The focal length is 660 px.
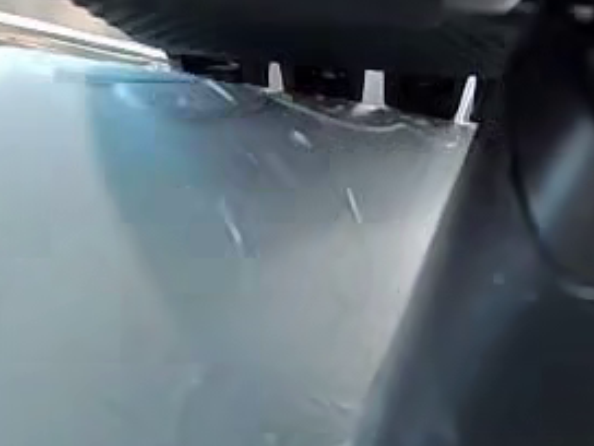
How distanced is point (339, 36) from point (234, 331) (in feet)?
0.120

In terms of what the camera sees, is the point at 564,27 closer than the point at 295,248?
Yes

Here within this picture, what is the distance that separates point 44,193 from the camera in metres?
0.076

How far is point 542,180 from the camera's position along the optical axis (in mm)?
48

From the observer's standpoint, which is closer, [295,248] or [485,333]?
[485,333]

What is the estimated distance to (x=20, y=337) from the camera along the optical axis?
77 millimetres

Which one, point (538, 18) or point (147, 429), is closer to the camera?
point (538, 18)

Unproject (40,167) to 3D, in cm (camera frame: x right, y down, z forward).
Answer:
(-2.6, -0.6, 7.6)

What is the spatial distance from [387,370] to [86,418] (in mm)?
35

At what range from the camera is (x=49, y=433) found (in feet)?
0.259

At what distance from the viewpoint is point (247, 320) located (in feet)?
0.269

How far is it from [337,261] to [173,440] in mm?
28

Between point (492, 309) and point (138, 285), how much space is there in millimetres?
42

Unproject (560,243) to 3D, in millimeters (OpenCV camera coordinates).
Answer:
(20, 2, 48)

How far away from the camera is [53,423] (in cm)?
7.9

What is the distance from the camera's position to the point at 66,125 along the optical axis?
7.7cm

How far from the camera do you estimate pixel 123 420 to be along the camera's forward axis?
81mm

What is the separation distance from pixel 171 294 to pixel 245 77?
0.098 feet

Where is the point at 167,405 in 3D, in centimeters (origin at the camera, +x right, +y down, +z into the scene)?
(-1.4, 2.1, 8.1)

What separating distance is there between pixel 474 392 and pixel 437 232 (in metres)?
0.015

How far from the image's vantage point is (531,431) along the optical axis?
54mm
